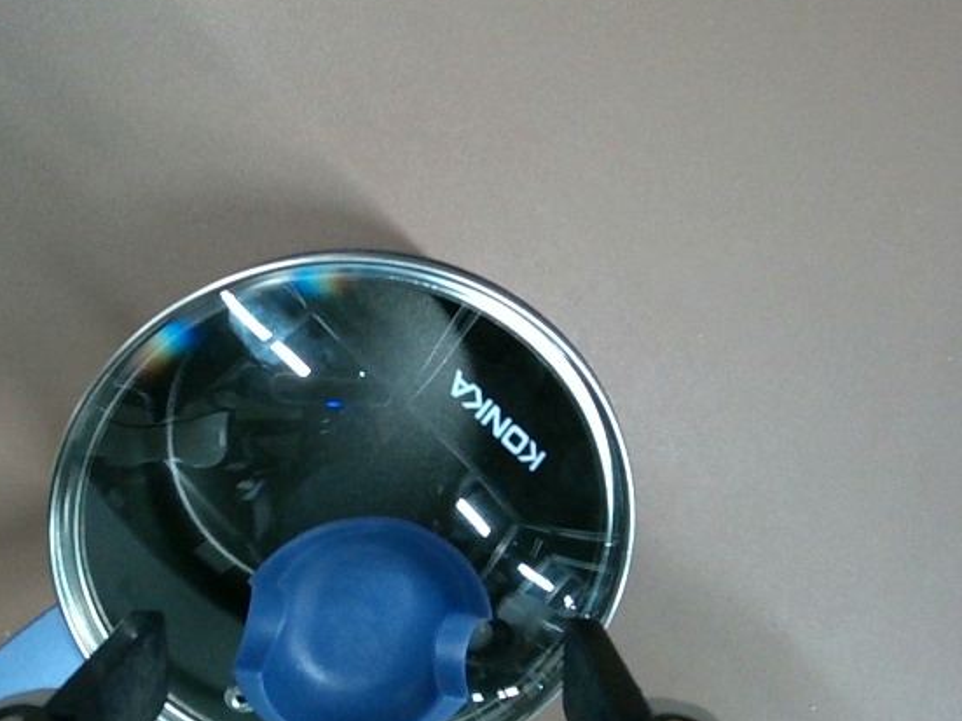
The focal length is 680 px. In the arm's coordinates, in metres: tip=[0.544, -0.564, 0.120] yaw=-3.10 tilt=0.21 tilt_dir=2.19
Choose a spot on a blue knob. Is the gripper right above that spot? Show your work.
Blue knob: at (360, 629)
Where the gripper would land: (366, 656)
Gap right in the picture ≈ -0.002 m
Gap up in the picture ≈ 0.010 m
Picture right, in the arm's axes = (cos(yaw), sin(yaw)) = (cos(-3.10), sin(-3.10)) = (-0.999, -0.042)
Picture up, in the arm's axes = (-sin(yaw), cos(yaw)) = (0.042, -0.999)
Move = gap right * picture right + gap up * picture up = -0.002 * (-0.999, -0.042) + 0.010 * (0.042, -0.999) = (0.002, -0.010) m
New position = tip + move = (0.544, -0.564) + (0.002, -0.010) = (0.546, -0.574) m
Length of the move = sqrt(0.002^2 + (-0.010)^2) = 0.010 m
Lined up (within 0.02 m)? 0.010 < 0.02, so yes
